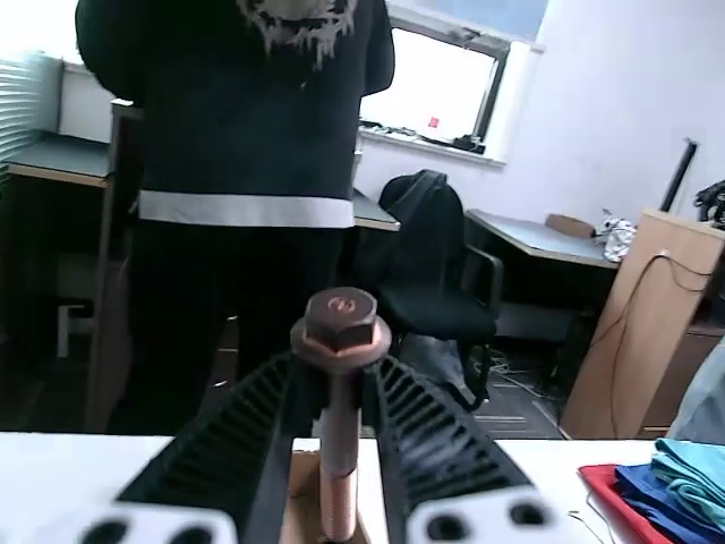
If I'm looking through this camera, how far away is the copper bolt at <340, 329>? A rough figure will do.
It's about 0.12 metres away.
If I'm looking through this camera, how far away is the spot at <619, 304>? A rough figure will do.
It's about 2.11 metres away.
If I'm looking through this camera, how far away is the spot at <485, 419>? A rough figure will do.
It's about 2.13 metres away.
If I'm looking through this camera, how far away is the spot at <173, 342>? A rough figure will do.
It's about 0.98 metres away.
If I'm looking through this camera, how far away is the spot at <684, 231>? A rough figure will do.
It's about 1.87 metres away.
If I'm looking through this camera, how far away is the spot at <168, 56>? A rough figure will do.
It's about 0.79 metres away.
